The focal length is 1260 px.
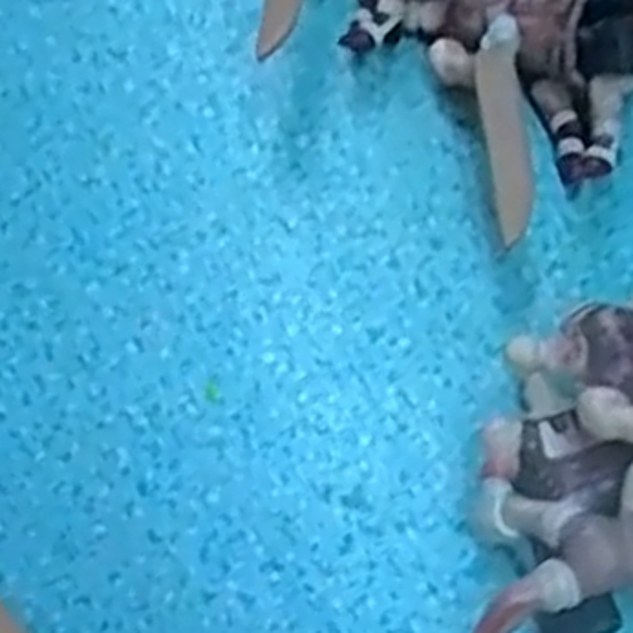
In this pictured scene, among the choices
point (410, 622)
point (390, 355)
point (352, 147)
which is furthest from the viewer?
point (352, 147)

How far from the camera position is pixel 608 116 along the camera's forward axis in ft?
0.90

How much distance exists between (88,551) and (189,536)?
0.02 metres

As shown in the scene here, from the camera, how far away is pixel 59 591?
0.24 m

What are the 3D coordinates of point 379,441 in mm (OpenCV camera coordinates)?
(13, 26, 257)

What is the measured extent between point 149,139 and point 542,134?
0.290 ft

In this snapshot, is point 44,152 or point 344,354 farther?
point 44,152

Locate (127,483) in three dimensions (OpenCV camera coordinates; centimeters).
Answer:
(-3.8, 3.4, 25.5)

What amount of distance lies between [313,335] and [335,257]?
2.0 centimetres

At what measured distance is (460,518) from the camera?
0.25 m

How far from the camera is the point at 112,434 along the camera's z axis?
0.26 m

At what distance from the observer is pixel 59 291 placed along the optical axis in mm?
279

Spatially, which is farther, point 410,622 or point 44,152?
point 44,152

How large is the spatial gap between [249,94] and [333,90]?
19 millimetres

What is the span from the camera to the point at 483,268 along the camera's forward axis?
0.905 feet

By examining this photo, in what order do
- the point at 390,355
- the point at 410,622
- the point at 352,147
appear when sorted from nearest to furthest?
1. the point at 410,622
2. the point at 390,355
3. the point at 352,147

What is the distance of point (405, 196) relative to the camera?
285 millimetres

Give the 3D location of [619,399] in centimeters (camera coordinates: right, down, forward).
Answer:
(5.5, 1.5, 22.5)

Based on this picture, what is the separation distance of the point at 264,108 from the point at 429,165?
0.04 meters

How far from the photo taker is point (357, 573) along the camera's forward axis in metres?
0.24

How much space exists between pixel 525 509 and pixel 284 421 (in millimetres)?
59

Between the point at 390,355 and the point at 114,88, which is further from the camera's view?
the point at 114,88

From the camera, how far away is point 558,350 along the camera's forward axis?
23.2 cm
